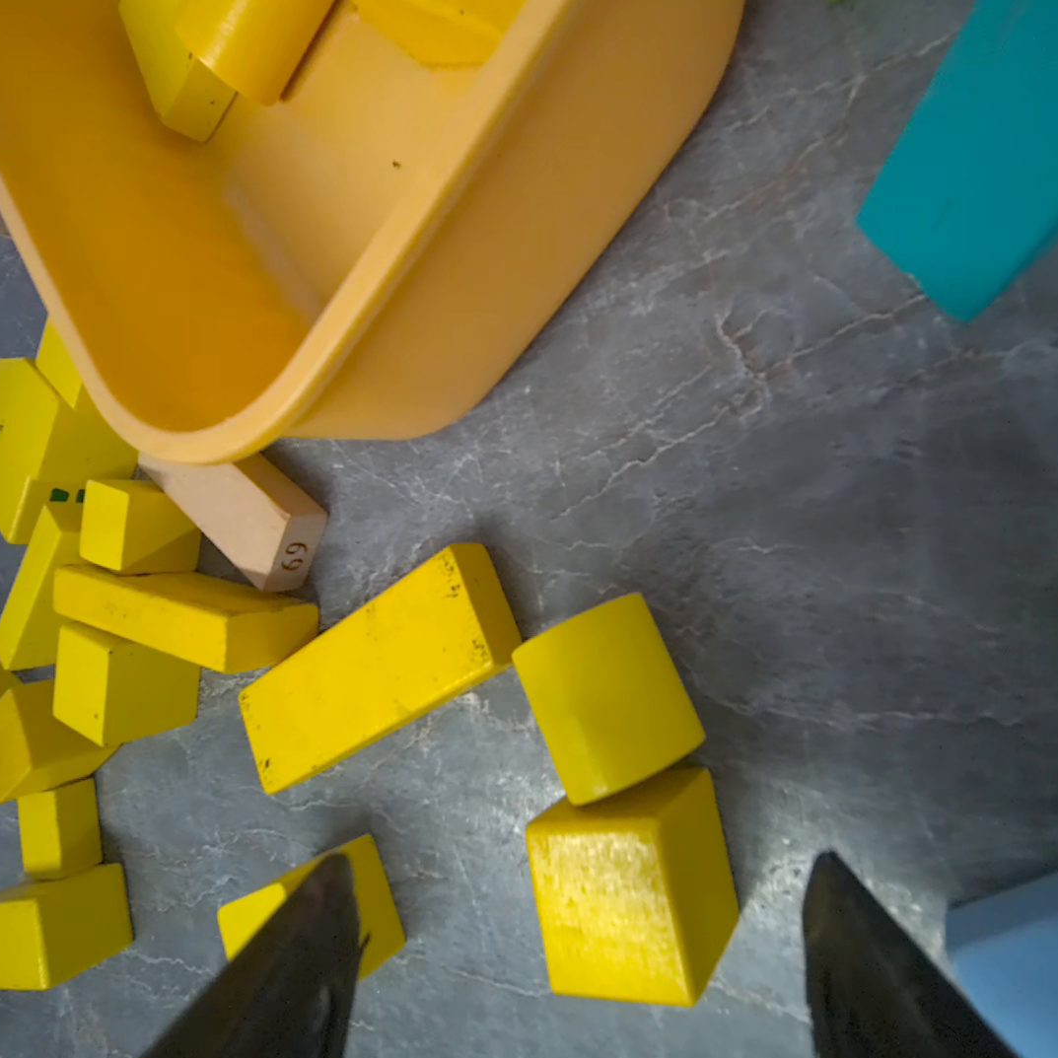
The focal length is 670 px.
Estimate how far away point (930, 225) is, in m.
0.117
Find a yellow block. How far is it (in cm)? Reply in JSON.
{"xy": [630, 887], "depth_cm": 11.9}
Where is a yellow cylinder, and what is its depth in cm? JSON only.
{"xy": [605, 707], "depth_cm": 12.5}
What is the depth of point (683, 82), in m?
0.122
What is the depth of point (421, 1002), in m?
0.180
